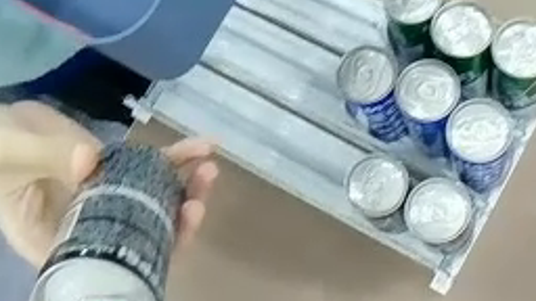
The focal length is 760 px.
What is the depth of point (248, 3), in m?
0.81
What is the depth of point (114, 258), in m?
0.28
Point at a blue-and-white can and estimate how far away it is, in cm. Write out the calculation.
Position in the image: (478, 126)
Edge pixels: (449, 145), (511, 145)
Apparent span = 511 - 449 = 62 px
True span ≈ 4.9 cm
Distance from the camera = focal length · true span / apparent span = 760 · 4.9 / 62 = 60.1 cm
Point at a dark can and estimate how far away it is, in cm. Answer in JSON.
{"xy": [105, 268], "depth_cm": 28.1}
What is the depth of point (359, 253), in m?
0.71
